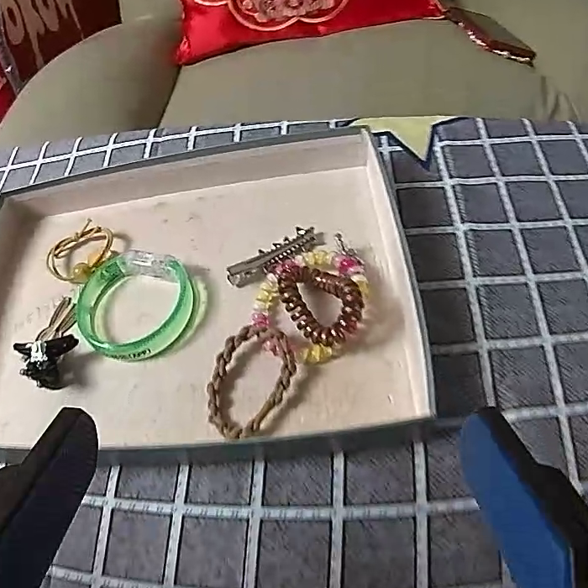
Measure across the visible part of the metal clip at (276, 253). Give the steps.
Real size ≈ 6.3 cm
Edge pixels: (229, 280), (317, 231)
Size in the image = sqrt((317 - 229)^2 + (280 - 231)^2) = 101 px
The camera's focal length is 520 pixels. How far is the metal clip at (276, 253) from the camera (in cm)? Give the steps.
Depth = focal length * real size / size in the image = 520 * 6.3 / 101 = 32.4 cm
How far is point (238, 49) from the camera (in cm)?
72.3
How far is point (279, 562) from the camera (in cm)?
21.3
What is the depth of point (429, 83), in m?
0.561
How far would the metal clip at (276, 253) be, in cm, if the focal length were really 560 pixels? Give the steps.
Depth = focal length * real size / size in the image = 560 * 6.3 / 101 = 34.9 cm
